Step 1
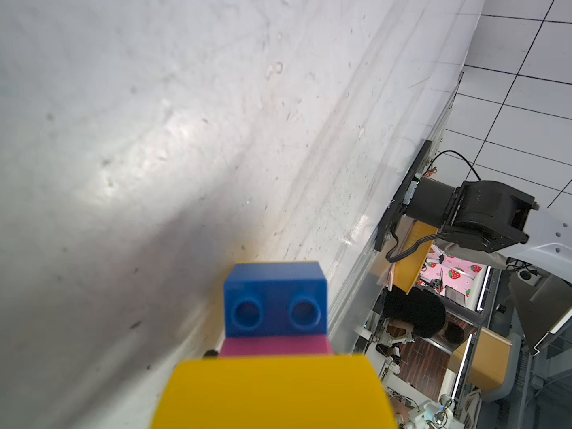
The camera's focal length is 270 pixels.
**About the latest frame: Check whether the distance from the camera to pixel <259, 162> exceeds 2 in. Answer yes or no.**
yes

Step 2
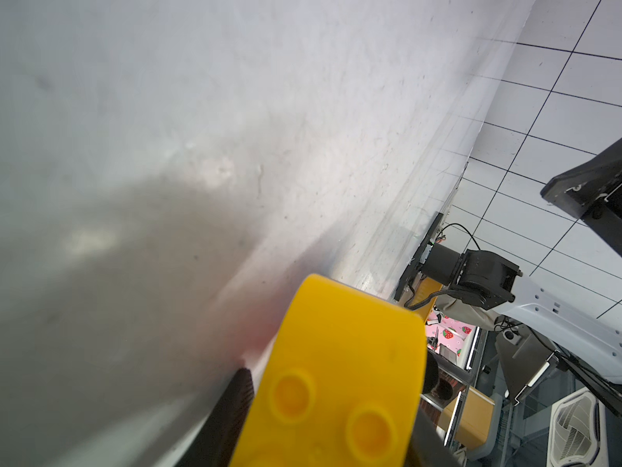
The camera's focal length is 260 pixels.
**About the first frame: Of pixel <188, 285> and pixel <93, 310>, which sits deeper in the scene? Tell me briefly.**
Between pixel <188, 285> and pixel <93, 310>, the object deeper in the scene is pixel <188, 285>.

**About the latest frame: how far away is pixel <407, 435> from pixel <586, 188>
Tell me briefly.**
distance from pixel <586, 188> to pixel <407, 435> is roughly 10.4 in

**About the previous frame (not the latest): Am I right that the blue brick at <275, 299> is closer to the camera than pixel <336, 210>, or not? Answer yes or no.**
yes

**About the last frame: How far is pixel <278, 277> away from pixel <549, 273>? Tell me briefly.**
The segment joining pixel <278, 277> and pixel <549, 273> has a length of 33.8 in.

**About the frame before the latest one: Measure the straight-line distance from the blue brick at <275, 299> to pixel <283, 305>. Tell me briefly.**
Measured point to point, the blue brick at <275, 299> and pixel <283, 305> are 0.1 in apart.

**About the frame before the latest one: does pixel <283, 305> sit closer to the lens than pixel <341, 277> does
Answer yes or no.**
yes

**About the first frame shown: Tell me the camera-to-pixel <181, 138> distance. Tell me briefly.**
The estimated depth of pixel <181, 138> from the camera is 2.4 in.

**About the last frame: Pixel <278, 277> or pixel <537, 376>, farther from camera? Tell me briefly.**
Ranking pixel <278, 277> and pixel <537, 376> by depth, the farther comes out as pixel <537, 376>.

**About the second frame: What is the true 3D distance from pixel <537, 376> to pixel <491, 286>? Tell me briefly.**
Between pixel <537, 376> and pixel <491, 286>, the distance is 18.4 in.

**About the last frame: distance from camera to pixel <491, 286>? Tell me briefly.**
The estimated depth of pixel <491, 286> from the camera is 16.1 in.

